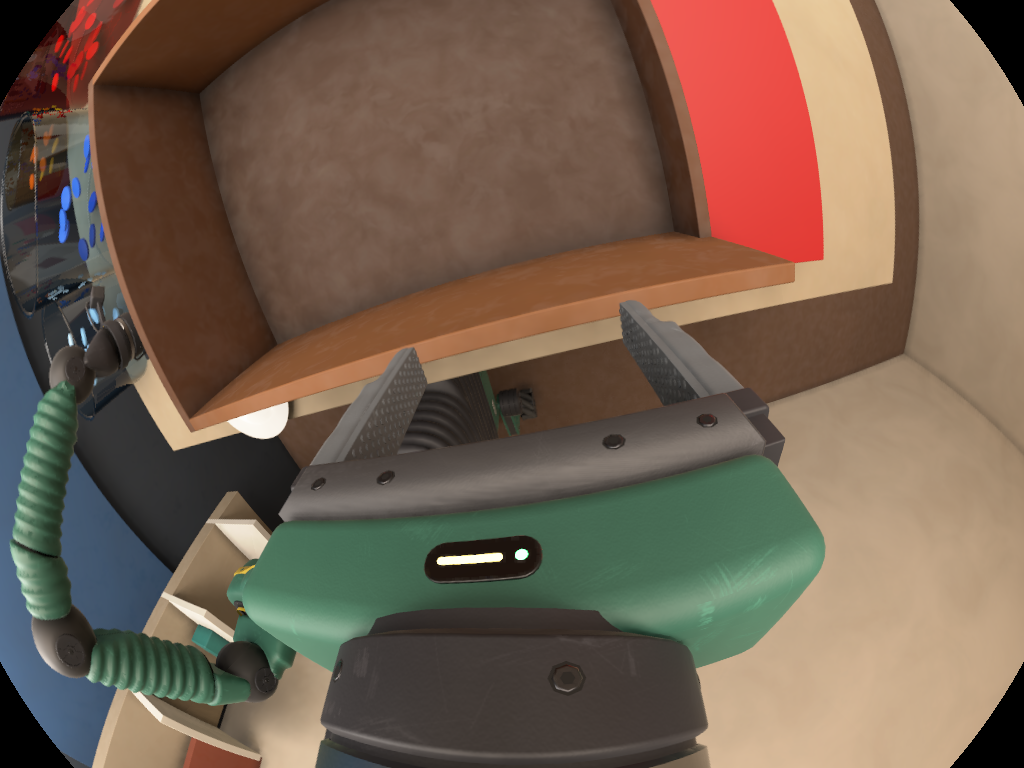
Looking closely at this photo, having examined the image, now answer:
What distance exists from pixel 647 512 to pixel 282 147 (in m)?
0.579

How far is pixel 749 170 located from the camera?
295 millimetres

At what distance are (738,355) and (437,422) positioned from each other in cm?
132.3

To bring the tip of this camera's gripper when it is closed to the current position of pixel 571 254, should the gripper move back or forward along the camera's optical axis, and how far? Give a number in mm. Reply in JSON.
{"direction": "forward", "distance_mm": 219}

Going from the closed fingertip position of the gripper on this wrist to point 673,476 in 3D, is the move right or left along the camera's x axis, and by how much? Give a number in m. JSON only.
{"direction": "right", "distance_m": 0.025}

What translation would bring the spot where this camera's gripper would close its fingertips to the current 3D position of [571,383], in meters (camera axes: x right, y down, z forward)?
(0.234, 0.019, 1.205)

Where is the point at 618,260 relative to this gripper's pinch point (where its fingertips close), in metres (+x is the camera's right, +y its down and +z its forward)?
(0.101, -0.101, 0.136)

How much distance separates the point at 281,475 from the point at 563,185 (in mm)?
1841

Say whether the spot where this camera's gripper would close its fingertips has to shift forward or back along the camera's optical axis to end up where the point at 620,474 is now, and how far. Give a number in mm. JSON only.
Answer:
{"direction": "back", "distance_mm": 125}

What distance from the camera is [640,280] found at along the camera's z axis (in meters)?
0.248

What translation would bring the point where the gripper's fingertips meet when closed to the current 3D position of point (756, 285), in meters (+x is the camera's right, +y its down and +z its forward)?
(0.191, -0.057, 0.040)

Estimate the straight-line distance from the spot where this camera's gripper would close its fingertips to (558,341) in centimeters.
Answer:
33.4

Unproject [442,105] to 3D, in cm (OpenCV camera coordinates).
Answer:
(-8.7, -34.7, 33.5)

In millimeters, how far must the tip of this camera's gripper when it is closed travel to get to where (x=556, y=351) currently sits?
340

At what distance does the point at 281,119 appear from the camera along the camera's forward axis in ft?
1.055

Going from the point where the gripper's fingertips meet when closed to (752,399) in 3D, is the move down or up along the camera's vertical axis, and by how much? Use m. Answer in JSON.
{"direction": "down", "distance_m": 0.025}

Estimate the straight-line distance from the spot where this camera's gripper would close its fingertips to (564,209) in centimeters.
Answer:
30.3

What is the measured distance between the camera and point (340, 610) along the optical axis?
4.4cm

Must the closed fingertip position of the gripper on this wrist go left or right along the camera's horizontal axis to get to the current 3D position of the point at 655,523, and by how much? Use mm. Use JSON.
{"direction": "right", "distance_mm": 18}

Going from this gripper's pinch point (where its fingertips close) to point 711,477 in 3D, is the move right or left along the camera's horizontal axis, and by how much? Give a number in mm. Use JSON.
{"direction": "right", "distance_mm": 31}
